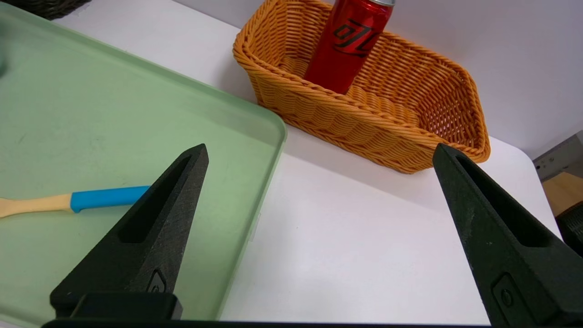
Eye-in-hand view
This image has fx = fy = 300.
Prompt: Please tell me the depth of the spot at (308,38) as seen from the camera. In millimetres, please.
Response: About 426 mm

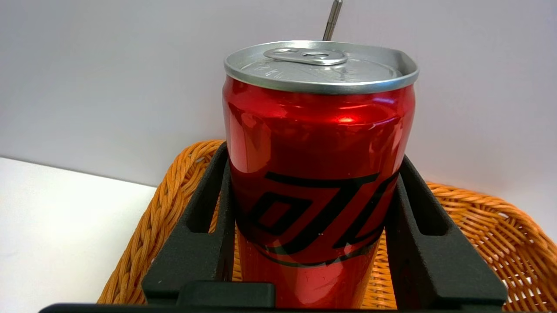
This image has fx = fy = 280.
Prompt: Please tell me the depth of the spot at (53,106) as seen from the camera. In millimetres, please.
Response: About 229 mm

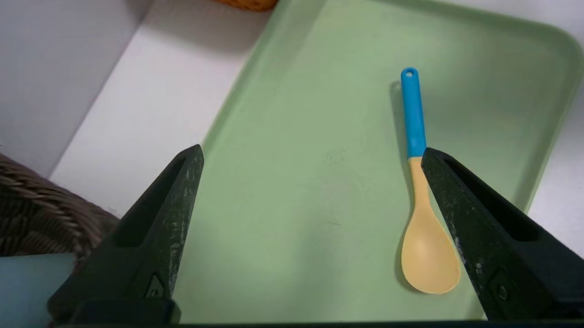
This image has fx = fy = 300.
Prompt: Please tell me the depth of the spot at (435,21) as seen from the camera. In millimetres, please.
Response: About 268 mm

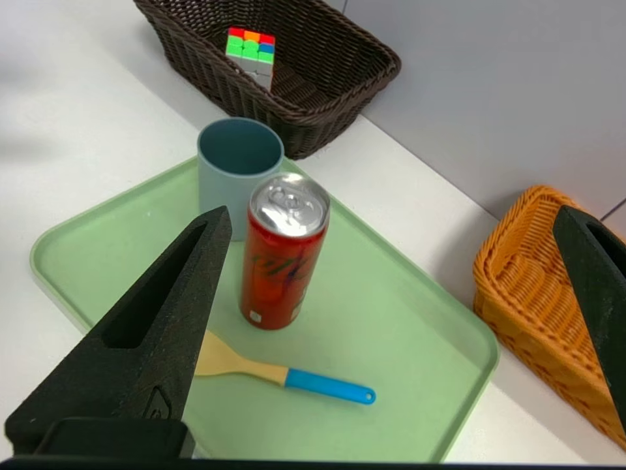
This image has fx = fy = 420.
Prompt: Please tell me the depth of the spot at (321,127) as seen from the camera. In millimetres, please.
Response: About 469 mm

